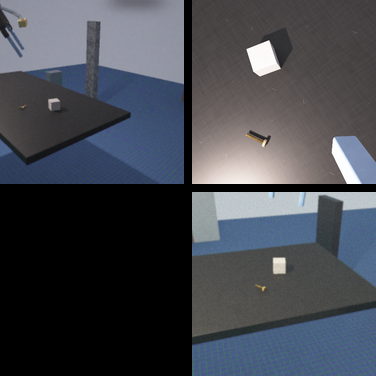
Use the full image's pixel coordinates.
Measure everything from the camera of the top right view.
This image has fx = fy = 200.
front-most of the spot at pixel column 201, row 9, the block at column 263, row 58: the block at column 263, row 58
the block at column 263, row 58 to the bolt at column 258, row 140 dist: 15.0 centimetres
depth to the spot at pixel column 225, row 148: 39.1 centimetres
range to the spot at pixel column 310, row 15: 39.9 centimetres
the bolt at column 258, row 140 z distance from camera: 37.5 centimetres
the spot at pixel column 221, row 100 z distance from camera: 40.4 centimetres
